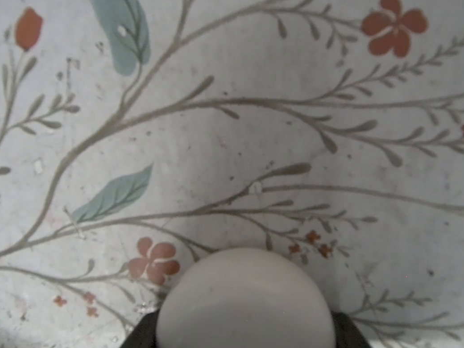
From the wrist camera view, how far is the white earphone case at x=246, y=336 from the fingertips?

The fingertips are 0.023m from the white earphone case at x=246, y=336.

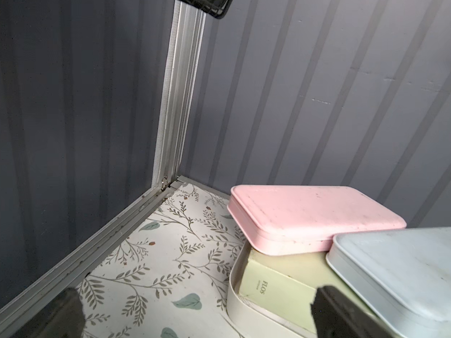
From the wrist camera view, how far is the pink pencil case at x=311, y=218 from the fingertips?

The fingertips are 0.187m from the pink pencil case at x=311, y=218.

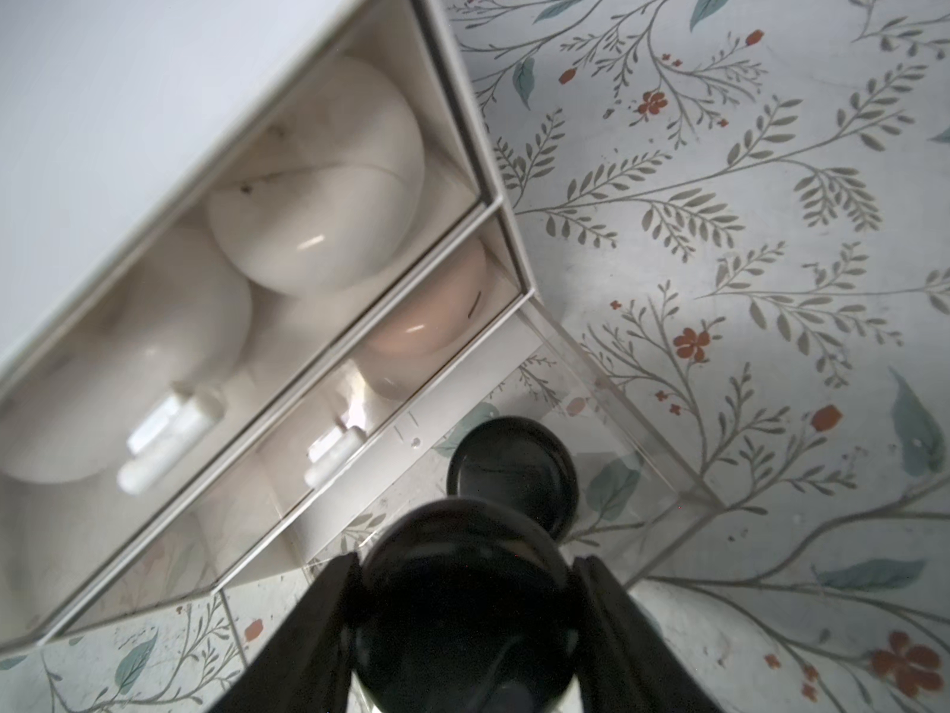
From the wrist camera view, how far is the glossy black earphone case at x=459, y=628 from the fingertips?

The fingertips are 0.018m from the glossy black earphone case at x=459, y=628.

